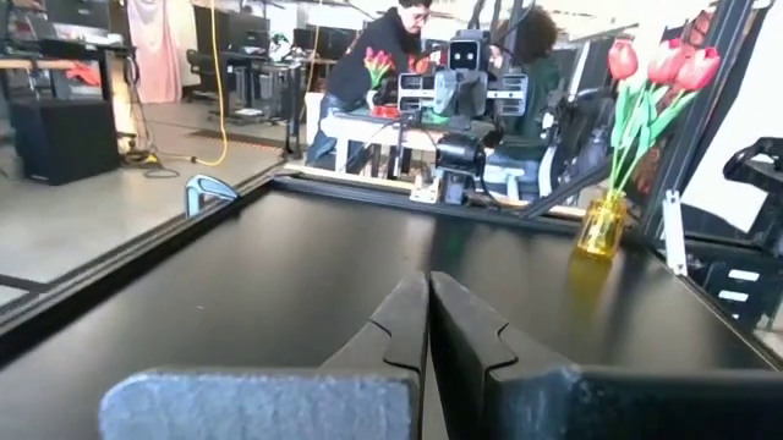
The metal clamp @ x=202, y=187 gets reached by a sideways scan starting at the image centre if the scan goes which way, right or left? left
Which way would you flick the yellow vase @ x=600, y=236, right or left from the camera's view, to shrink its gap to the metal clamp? left
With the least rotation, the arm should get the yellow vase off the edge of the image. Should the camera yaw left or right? left
